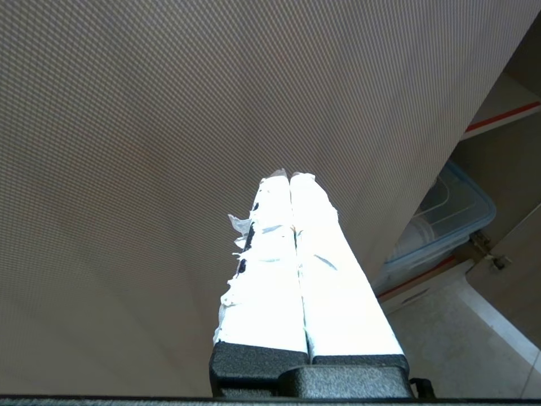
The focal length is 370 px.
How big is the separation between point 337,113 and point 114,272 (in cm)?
15.0

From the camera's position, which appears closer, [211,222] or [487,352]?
[211,222]

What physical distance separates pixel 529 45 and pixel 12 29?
27.90 inches

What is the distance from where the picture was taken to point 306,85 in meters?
0.162

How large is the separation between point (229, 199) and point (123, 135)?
0.077 m

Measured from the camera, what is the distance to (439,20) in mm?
168

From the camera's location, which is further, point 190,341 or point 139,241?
point 190,341

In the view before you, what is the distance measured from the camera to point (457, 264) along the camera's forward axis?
842mm

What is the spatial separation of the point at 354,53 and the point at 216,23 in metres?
0.067

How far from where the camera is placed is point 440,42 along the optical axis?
0.180 m

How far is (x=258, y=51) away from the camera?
13.7 cm

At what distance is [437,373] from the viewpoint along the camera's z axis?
32.03 inches

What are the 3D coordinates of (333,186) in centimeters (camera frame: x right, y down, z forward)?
(4.1, -1.1, 24.3)

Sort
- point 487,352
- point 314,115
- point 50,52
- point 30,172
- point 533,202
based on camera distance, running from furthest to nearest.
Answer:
point 487,352 > point 533,202 > point 314,115 > point 30,172 > point 50,52

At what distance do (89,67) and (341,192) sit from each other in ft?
0.589

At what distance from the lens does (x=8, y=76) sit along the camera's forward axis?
105 mm

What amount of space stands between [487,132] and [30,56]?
0.760m

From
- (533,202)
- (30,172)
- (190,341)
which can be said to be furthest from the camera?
(533,202)

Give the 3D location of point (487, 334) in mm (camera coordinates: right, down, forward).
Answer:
(509, 308, 869)

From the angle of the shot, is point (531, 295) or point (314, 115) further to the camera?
point (531, 295)

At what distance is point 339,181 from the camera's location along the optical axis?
0.242 metres

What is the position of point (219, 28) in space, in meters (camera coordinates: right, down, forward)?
(-0.017, -0.059, 0.123)

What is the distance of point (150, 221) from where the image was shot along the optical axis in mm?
185
